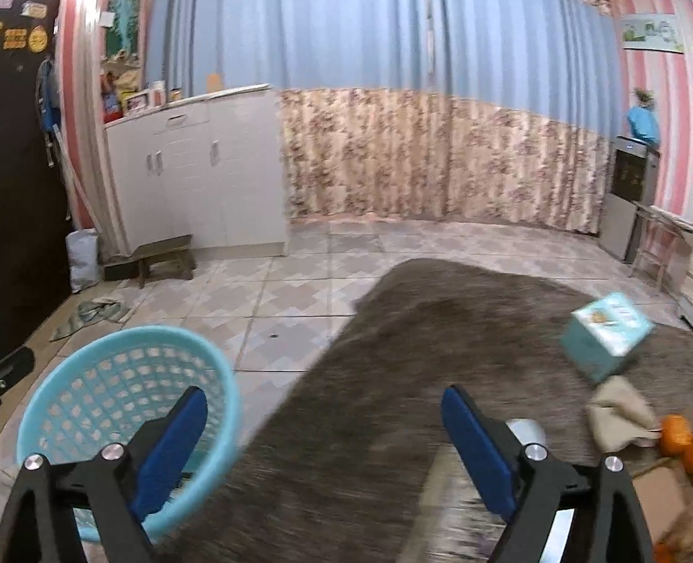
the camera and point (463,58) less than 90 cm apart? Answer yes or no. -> no
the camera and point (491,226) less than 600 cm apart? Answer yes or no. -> yes
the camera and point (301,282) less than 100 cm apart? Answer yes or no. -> no
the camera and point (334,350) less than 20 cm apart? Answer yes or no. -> no
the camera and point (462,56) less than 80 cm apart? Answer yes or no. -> no
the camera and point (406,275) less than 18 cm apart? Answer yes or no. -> no
